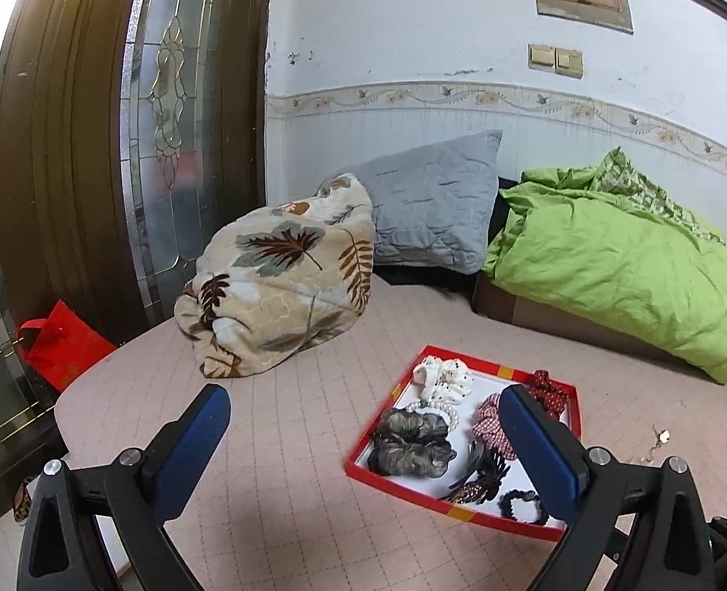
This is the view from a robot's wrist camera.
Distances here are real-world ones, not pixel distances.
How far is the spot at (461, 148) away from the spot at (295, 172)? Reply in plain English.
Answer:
I get 71.7 cm.
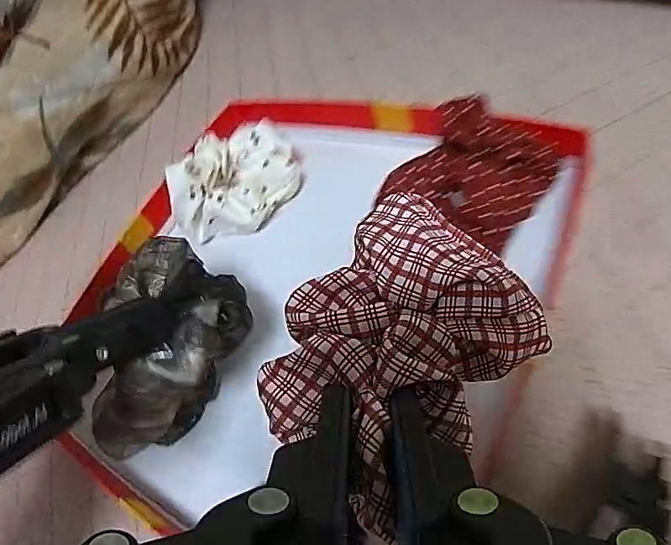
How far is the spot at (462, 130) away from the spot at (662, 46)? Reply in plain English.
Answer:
I get 20.4 cm.
